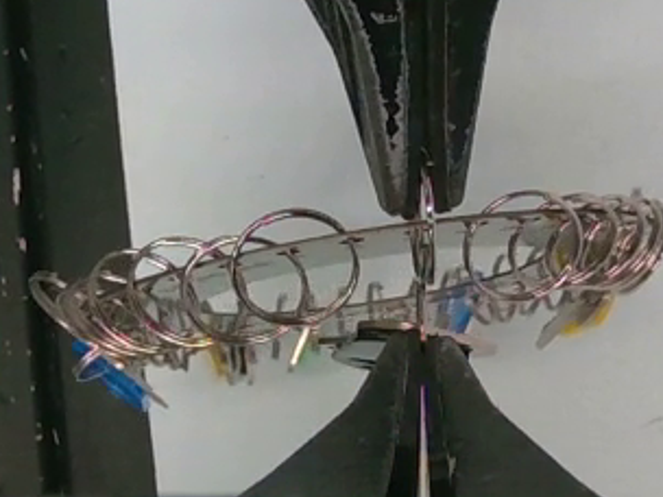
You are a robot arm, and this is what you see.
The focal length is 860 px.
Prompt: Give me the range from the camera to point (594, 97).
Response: 40.6 cm

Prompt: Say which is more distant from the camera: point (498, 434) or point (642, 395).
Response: Point (642, 395)

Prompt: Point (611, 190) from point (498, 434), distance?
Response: 33.0 cm

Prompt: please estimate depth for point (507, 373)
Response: 38.0 cm

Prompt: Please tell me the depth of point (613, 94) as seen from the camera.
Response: 40.7 cm

